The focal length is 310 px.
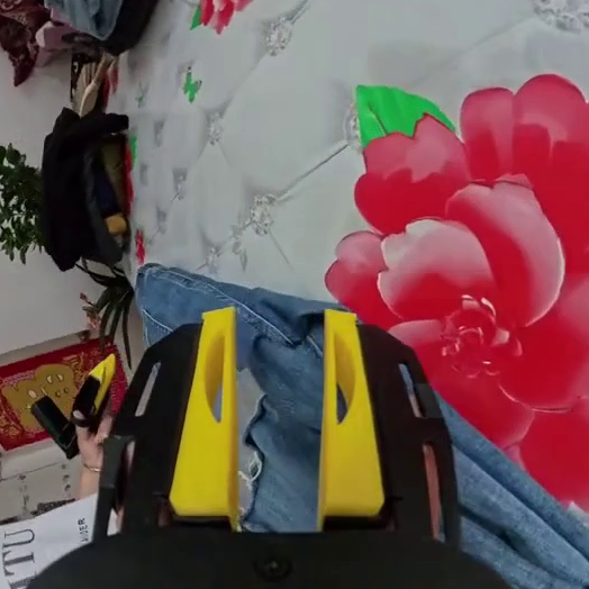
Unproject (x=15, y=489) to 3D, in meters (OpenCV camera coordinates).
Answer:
(-2.235, 1.549, 1.572)

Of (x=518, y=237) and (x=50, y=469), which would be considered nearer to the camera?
(x=518, y=237)

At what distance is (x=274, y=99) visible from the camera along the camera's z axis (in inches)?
8.59

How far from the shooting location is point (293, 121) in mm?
208

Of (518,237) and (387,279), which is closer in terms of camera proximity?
(518,237)

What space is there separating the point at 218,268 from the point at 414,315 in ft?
0.779

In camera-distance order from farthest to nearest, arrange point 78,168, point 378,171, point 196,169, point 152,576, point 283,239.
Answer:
point 78,168 > point 196,169 > point 283,239 > point 378,171 > point 152,576

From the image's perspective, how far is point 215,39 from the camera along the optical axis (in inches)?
10.48

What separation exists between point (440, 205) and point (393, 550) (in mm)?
141

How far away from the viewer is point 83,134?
1.728 ft

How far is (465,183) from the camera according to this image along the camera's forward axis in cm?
12.9

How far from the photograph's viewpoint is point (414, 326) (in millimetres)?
164

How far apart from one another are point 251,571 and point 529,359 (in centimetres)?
13.6

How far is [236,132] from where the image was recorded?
0.872 ft

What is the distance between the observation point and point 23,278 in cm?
120.0

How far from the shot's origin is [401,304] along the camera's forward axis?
16.8 centimetres

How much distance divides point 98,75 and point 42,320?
51.25 inches

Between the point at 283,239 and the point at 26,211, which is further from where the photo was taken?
the point at 26,211

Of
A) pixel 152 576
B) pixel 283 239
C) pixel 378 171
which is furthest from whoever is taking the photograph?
pixel 283 239

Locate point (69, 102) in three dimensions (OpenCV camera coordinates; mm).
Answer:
(-945, -864, 1008)

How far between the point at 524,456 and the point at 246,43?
35.2cm

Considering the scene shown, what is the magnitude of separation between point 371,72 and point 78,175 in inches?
26.73

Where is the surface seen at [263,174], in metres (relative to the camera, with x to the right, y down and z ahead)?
(-0.024, -0.098, 0.247)
